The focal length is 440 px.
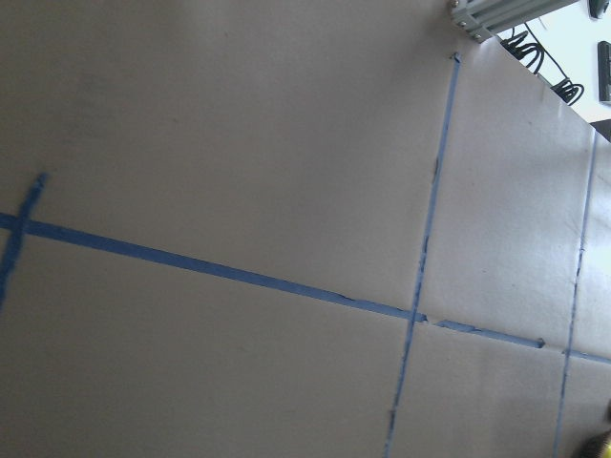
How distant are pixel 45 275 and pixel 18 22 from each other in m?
0.17

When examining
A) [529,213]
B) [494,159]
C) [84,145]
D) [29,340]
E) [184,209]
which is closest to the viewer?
[29,340]

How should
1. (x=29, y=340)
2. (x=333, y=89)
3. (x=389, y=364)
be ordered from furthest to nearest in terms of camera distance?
(x=389, y=364) → (x=333, y=89) → (x=29, y=340)

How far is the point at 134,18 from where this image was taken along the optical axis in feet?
1.11

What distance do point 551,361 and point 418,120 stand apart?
457 mm

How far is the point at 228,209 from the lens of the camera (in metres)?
0.38

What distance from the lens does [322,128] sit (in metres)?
0.44

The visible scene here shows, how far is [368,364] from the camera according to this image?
475 millimetres

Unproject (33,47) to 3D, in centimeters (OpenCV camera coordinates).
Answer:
(-18.6, -12.6, 30.1)

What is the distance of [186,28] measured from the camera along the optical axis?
363 millimetres

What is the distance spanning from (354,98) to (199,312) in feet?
0.88

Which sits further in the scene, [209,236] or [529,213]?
[529,213]

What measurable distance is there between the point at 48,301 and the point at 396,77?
40.9 cm

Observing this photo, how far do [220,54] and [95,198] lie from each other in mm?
161

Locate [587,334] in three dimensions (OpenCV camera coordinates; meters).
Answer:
(0.493, 0.180, 0.774)

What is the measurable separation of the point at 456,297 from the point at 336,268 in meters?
0.20

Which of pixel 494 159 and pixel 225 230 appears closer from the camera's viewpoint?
pixel 225 230

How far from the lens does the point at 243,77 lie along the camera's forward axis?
0.39 metres

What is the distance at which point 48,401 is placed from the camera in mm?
304

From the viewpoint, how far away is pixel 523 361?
0.65 meters

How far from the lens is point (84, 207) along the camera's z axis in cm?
31.8

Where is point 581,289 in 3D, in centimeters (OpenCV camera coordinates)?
(47.4, 10.0, 76.1)

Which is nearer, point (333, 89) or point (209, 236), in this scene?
point (209, 236)
